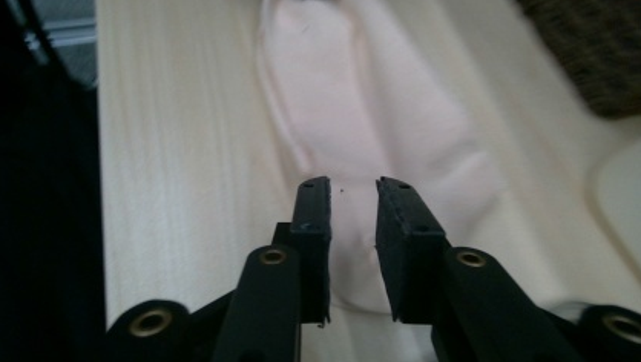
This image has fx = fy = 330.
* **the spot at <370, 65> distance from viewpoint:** 18.2 cm.
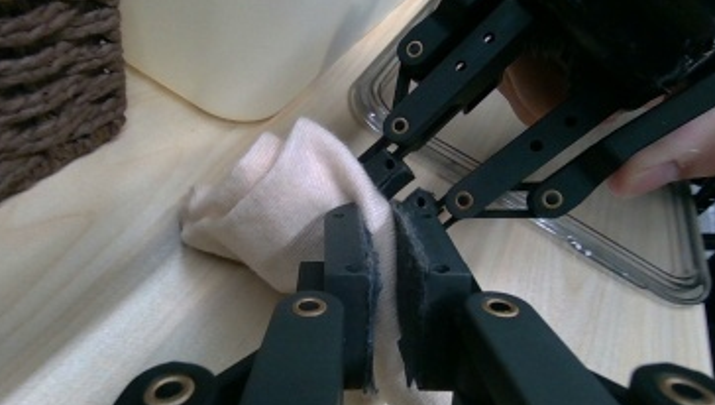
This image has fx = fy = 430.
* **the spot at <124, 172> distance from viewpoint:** 14.8 cm.
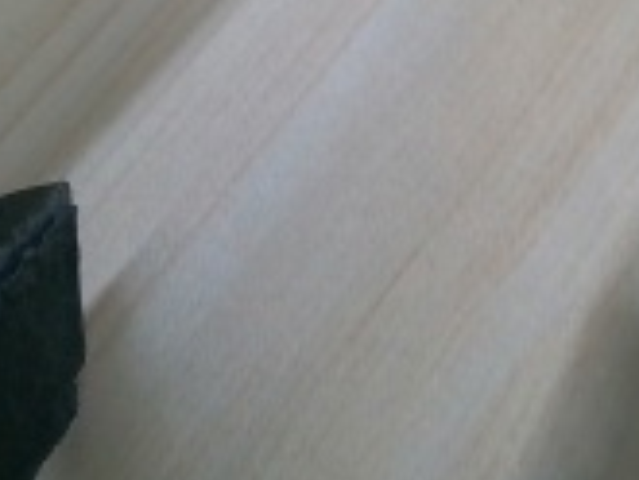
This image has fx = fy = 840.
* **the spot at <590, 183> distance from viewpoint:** 11.5 cm.
